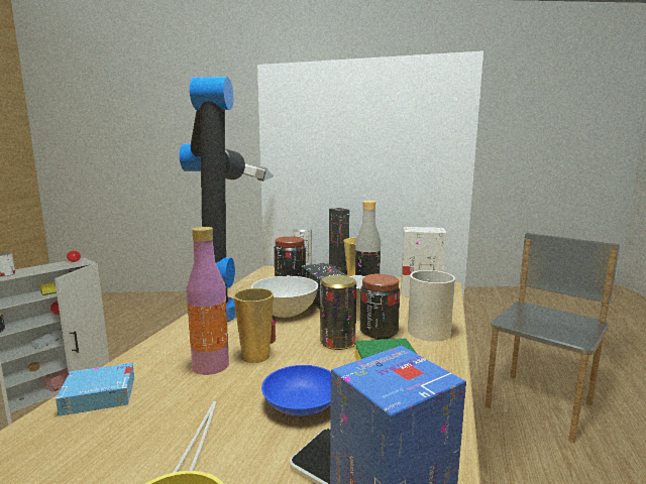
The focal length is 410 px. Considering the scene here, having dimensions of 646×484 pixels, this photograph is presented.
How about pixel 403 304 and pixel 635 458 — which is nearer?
pixel 403 304

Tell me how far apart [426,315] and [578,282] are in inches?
67.78

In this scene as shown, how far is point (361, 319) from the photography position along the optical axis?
79.7 centimetres

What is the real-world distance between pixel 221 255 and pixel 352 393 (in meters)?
0.61

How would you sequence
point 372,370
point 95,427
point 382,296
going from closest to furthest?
point 372,370 → point 95,427 → point 382,296

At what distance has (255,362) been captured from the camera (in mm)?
695

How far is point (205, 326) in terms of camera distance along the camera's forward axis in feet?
2.10

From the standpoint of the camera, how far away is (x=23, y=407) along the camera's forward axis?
2108mm

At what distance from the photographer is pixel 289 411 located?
0.53 metres

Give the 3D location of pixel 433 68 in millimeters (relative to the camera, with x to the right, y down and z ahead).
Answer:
(280, -442, 1052)

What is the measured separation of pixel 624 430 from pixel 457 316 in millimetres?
1704

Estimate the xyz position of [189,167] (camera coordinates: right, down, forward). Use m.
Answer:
(-0.299, -0.166, 0.926)

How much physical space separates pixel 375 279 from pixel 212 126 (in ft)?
1.43

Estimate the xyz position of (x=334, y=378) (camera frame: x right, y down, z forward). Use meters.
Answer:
(0.009, 0.100, 0.304)

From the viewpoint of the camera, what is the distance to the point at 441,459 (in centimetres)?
29.2

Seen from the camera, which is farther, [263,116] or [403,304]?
[263,116]

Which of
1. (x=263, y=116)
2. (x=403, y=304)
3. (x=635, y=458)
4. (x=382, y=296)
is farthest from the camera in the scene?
(x=635, y=458)

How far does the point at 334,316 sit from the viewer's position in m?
0.72

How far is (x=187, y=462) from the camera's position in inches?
18.69

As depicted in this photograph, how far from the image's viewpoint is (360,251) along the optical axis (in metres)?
0.98

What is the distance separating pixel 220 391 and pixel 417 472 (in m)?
0.40

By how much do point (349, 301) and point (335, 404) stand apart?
420 millimetres

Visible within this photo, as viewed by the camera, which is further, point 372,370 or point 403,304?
point 403,304
